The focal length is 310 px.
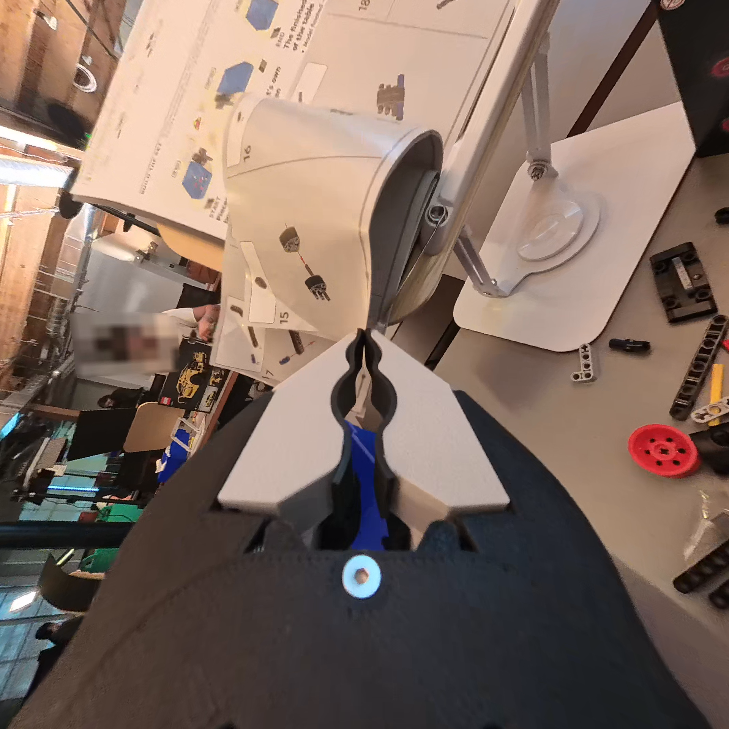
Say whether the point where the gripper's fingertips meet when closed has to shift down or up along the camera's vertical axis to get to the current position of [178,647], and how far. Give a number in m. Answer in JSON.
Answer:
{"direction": "down", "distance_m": 0.054}

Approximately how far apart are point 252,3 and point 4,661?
7527mm

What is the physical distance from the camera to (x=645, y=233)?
0.806 ft

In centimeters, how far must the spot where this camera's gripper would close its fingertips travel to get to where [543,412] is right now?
20.4

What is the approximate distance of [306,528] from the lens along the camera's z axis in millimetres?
71

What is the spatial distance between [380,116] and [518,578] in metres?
0.243

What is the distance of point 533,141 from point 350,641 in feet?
1.307

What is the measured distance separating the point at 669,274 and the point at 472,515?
277 millimetres

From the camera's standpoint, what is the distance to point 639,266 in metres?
0.244

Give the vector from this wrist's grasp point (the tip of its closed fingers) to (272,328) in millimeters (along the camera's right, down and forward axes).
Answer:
(-68, -11, 74)

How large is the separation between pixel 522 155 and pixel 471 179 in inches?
11.11

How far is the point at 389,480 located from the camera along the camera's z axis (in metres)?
0.069

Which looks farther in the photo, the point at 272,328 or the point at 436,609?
the point at 272,328

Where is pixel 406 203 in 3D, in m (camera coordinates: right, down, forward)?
(0.024, -0.092, 0.176)

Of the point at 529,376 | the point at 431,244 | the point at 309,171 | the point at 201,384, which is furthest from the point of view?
the point at 201,384

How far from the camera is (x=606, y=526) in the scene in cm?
21.3

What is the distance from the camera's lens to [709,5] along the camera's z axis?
6.33 inches

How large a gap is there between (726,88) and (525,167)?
0.189 m

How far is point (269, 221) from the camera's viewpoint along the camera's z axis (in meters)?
0.161

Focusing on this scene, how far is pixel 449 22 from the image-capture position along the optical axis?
0.621 ft

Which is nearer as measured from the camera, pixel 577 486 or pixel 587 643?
pixel 587 643

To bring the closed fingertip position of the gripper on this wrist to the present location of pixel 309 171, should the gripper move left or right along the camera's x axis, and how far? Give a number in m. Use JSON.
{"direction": "left", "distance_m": 0.026}

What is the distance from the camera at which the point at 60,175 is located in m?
3.812

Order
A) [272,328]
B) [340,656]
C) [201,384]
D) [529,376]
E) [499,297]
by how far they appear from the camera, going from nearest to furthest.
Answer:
[340,656] → [272,328] → [529,376] → [499,297] → [201,384]

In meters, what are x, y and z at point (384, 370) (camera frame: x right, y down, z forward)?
(0.007, 0.002, 0.105)

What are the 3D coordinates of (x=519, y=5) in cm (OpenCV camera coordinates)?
(8.7, -20.1, 17.1)
